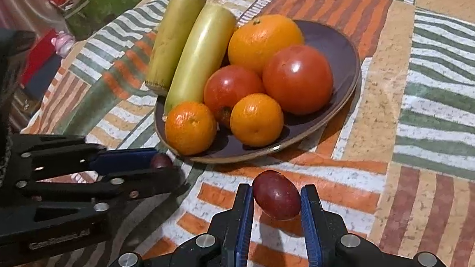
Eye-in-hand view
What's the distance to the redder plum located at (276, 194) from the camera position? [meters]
0.112m.

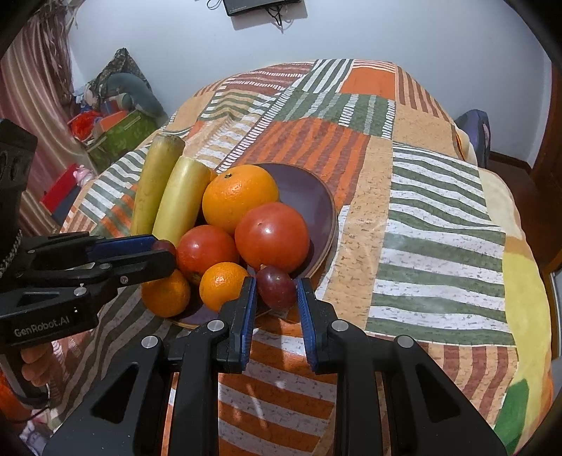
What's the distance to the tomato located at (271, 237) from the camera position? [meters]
0.125m.

